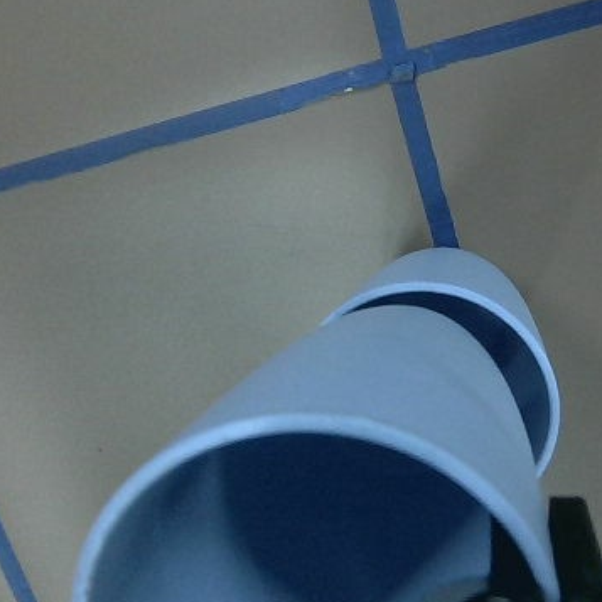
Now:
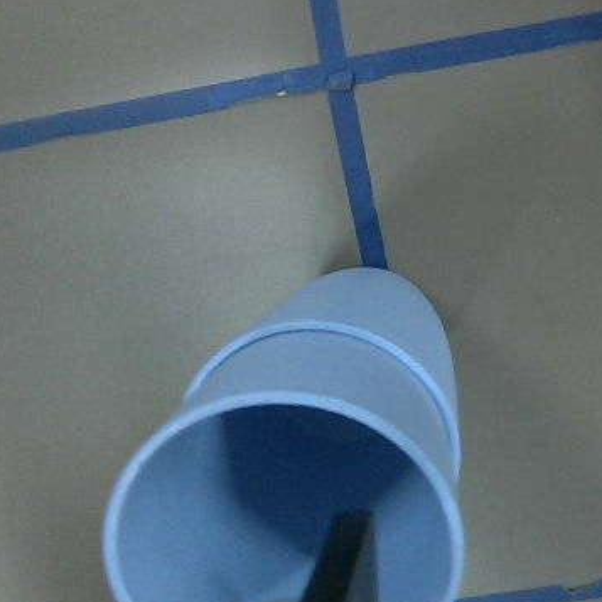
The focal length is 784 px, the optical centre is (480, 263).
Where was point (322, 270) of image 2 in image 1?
[397, 254]
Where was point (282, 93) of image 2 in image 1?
[349, 89]
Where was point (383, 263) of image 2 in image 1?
[454, 243]
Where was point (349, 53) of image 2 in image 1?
[409, 45]
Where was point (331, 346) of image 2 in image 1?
moved
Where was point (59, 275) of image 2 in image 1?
[149, 283]
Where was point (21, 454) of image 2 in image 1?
[121, 460]
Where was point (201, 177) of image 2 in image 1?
[277, 177]
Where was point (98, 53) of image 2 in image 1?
[174, 67]
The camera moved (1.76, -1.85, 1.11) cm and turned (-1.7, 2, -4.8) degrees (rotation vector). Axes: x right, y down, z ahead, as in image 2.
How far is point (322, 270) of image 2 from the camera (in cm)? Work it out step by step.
Match in image 1: (397, 254)
Lens distortion: small
Corrected for the turn = (397, 254) rotated by (1.7, -2, 4.8) degrees = (371, 223)
Shift in x = 371 - 322 = 49 px
Pixels from centre = 371 - 480 = -109 px
Depth = (focal length * move right - pixels from centre * move ahead) / shift = (784 * 1.76 - (-109) * 1.11) / 49 = (1379.84 - (-120.99)) / 49 = 1500.83 / 49 = 30.6 cm
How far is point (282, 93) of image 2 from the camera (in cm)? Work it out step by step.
Match in image 1: (349, 89)
Lens distortion: small
Corrected for the turn = (349, 89) rotated by (1.7, -2, 4.8) degrees = (336, 52)
Shift in x = 336 - 282 = 54 px
Pixels from centre = 336 - 480 = -144 px
Depth = (focal length * move right - pixels from centre * move ahead) / shift = (784 * 1.76 - (-144) * 1.11) / 54 = (1379.84 - (-159.84)) / 54 = 1539.68 / 54 = 28.5 cm
